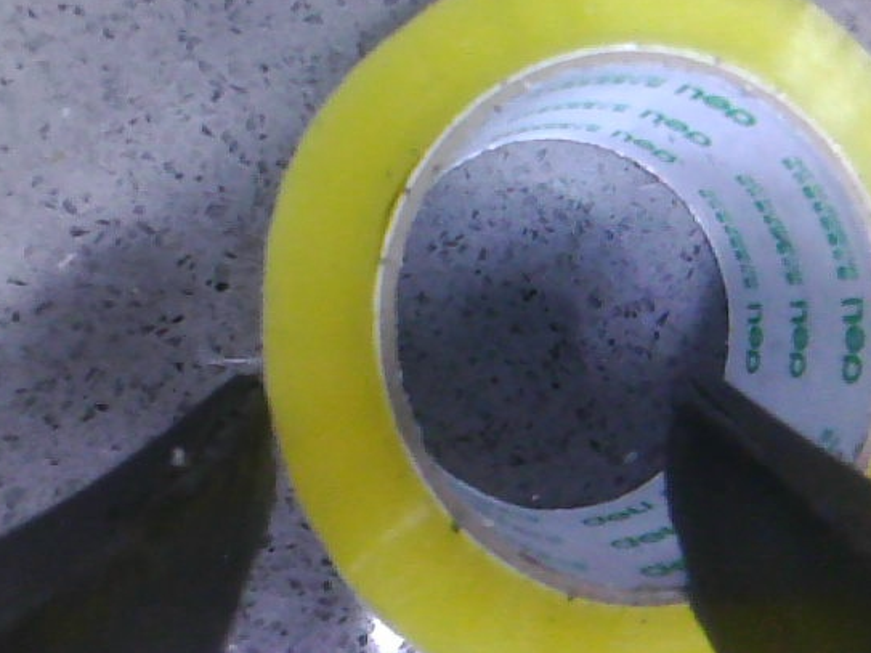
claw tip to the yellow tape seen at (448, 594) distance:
0.02m.
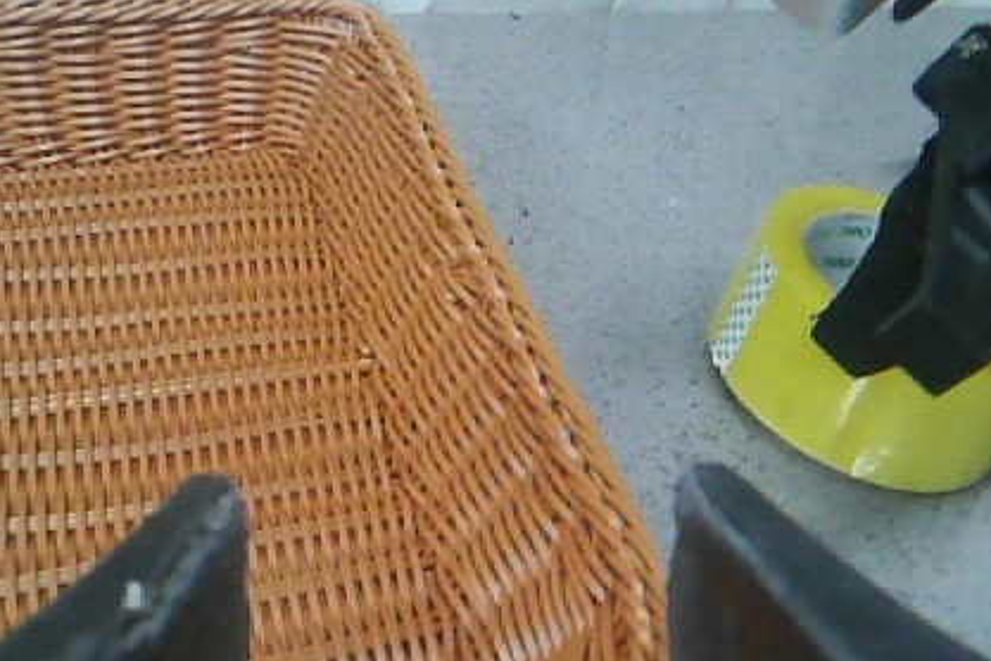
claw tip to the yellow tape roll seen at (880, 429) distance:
0.29m.
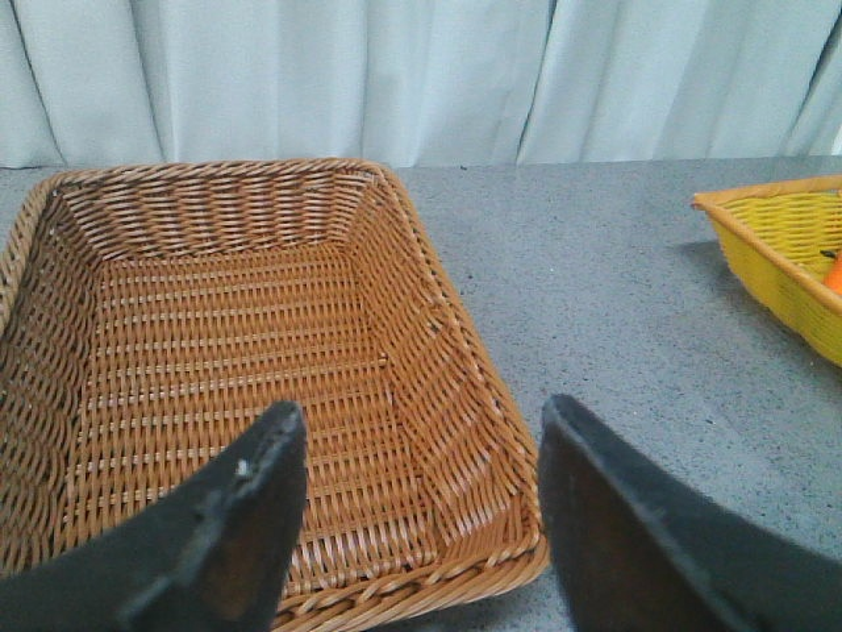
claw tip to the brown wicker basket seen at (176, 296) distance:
0.34m.
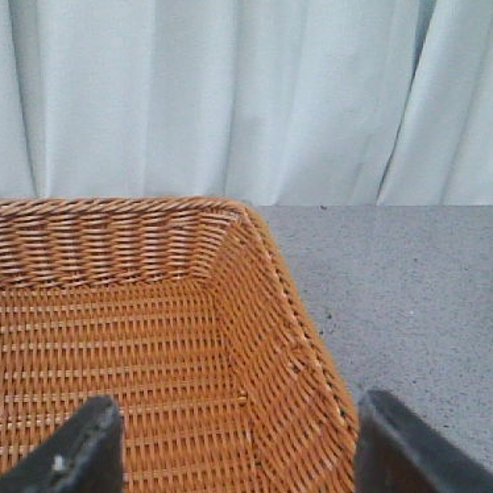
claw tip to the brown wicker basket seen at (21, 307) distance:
0.36m.
